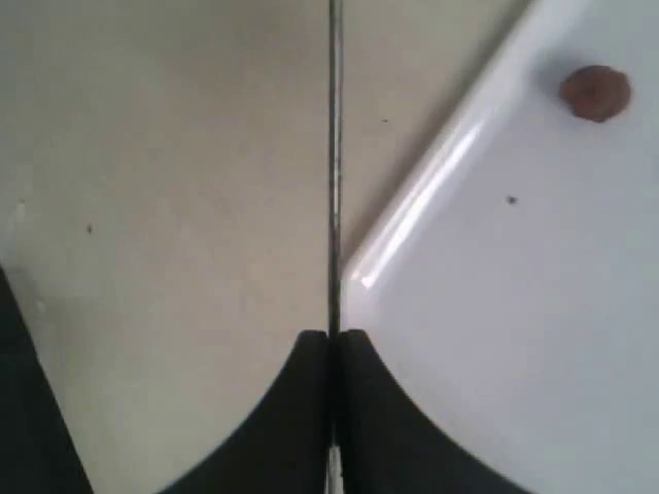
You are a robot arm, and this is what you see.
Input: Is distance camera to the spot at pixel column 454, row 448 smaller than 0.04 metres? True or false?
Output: False
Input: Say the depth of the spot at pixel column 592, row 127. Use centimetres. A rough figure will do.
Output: It's 21 centimetres away.
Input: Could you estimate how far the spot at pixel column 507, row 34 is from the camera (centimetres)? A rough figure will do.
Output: Roughly 24 centimetres.
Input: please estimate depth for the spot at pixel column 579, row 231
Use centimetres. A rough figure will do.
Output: It's roughly 21 centimetres from the lens.
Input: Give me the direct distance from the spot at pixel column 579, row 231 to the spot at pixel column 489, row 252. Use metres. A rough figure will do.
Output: roughly 0.04 metres
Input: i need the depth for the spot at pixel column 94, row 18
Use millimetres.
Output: The spot at pixel column 94, row 18 sits about 449 millimetres away.
